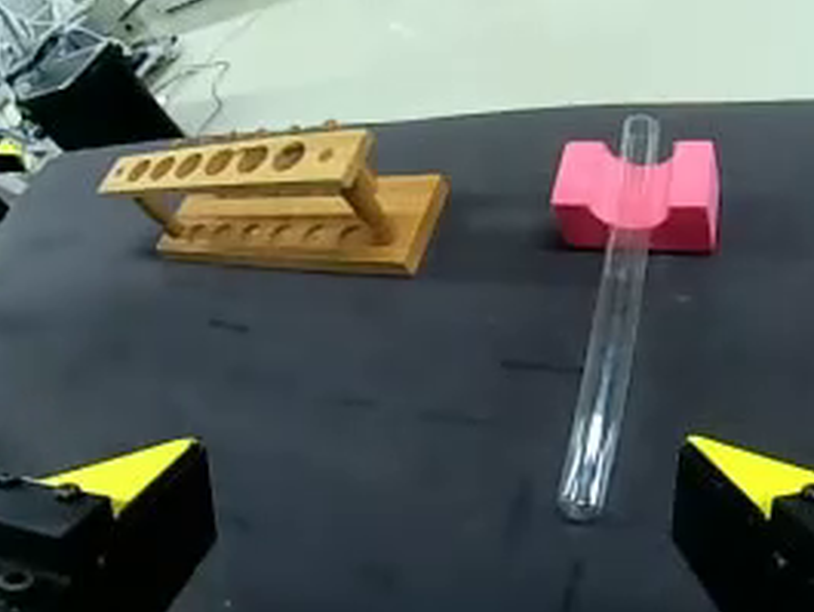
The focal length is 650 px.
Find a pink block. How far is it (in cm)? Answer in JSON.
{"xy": [674, 204], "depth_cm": 29.4}
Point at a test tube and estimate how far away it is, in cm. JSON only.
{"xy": [618, 296], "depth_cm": 30.3}
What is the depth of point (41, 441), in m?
0.40
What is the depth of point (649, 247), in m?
0.32
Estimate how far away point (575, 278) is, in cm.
33.2
